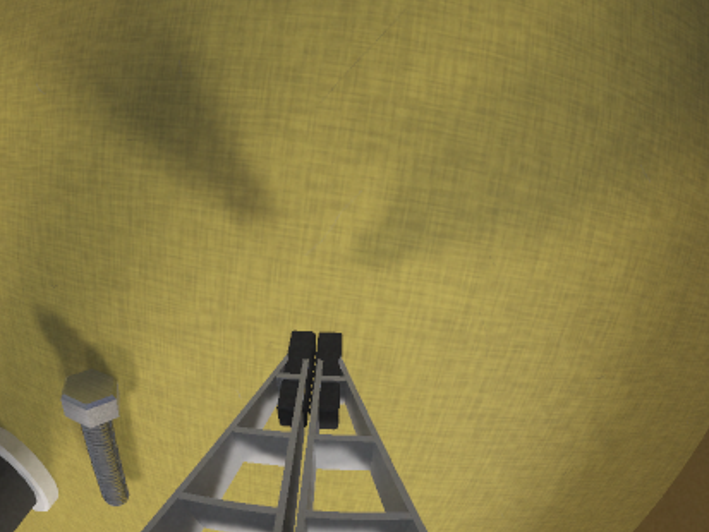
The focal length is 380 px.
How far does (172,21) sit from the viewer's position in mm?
123

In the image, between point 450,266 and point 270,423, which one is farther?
point 270,423

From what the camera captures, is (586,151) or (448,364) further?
(448,364)

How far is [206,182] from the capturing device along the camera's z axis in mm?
144

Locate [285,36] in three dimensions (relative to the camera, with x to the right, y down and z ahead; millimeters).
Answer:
(-26, -88, 126)

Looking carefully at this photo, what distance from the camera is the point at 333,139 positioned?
0.453 ft

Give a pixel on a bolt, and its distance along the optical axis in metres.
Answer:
[91,409], 0.148 metres

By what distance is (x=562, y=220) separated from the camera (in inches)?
5.69

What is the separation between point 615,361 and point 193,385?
218 millimetres

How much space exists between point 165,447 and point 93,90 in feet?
0.65

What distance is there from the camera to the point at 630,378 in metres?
0.17

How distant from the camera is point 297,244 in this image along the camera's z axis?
0.15 m

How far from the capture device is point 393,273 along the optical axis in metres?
0.15

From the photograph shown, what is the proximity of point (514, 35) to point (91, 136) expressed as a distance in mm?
187

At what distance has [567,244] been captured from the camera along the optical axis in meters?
0.15

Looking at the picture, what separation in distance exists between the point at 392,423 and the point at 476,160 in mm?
126

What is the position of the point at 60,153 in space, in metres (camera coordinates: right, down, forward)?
(-0.141, -0.053, 0.140)
